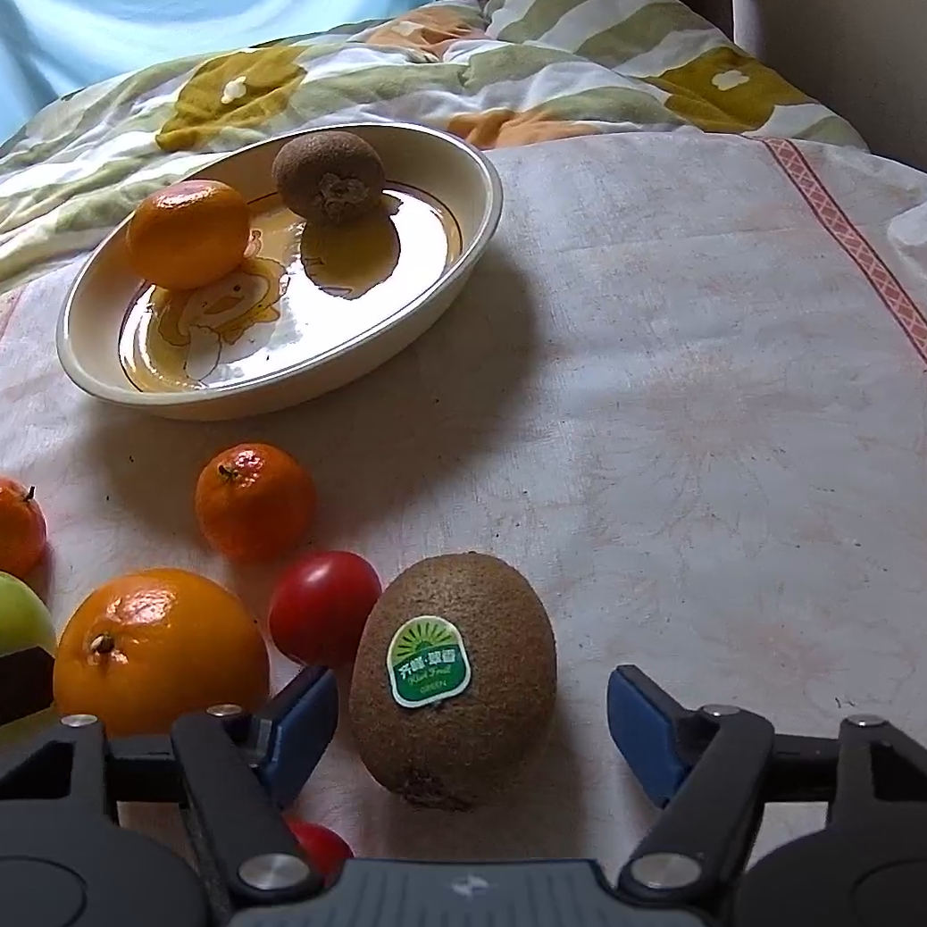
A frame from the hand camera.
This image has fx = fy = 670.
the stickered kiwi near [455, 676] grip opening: 2 inches.
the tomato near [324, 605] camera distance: 7 inches.
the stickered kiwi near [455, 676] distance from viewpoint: 5 inches.
